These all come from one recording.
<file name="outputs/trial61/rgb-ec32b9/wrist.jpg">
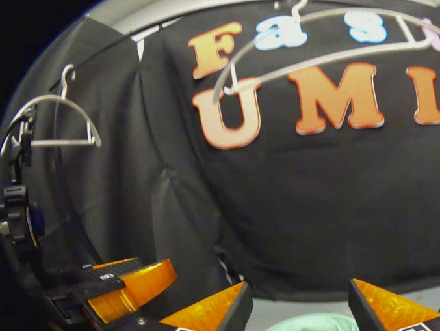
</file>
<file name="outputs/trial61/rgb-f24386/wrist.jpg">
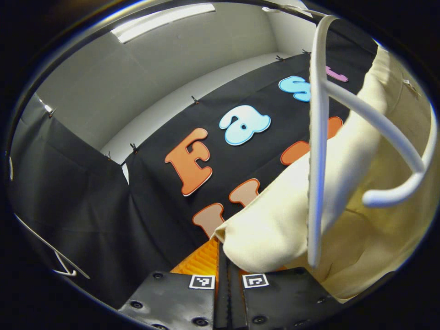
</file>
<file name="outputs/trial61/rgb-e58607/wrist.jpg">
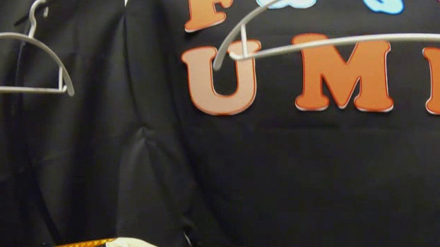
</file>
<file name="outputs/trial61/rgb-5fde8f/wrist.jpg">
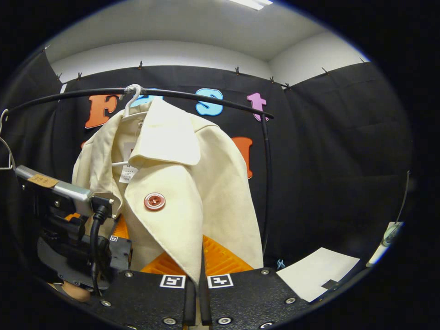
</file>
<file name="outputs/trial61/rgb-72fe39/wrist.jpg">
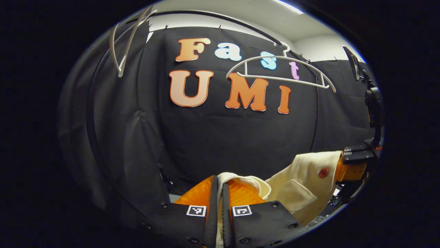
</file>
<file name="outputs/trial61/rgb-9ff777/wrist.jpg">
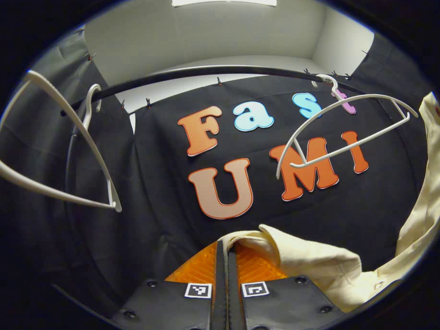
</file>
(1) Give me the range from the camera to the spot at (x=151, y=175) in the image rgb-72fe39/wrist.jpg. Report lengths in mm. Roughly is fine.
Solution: 645 mm.
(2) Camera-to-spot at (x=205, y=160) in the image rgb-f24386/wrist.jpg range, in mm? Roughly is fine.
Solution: 674 mm.
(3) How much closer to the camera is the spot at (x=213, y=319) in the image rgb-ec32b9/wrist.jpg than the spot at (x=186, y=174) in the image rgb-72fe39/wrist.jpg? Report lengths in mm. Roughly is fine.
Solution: 737 mm.
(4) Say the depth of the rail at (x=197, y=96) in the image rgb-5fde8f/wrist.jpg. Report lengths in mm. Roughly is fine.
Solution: 329 mm.
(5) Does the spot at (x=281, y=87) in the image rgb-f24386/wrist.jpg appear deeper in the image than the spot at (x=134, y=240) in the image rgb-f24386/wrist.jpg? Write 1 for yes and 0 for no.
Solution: 1
